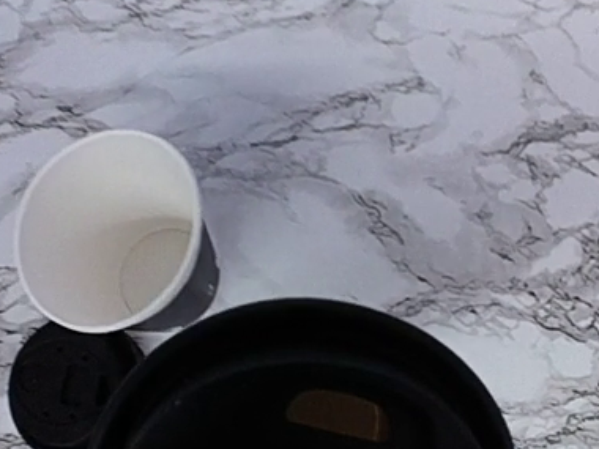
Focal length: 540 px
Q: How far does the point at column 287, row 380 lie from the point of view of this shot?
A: Approx. 9.1 centimeters
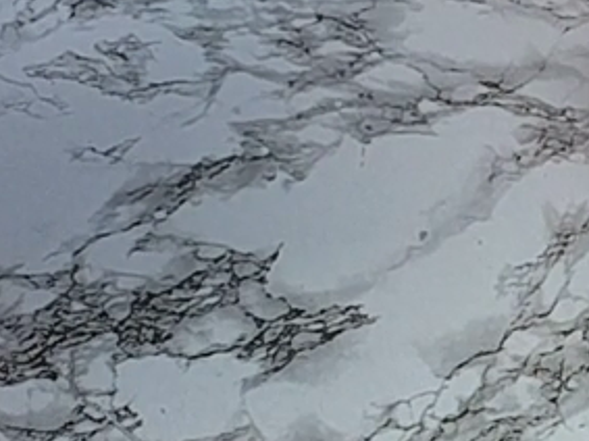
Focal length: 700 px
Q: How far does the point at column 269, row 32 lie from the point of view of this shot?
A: Approx. 39.9 centimeters
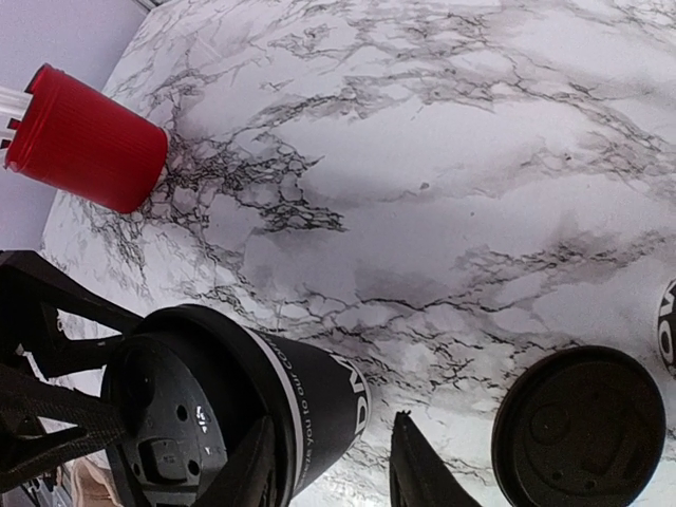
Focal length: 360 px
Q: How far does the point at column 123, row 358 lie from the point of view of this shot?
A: Approx. 11.0 centimeters
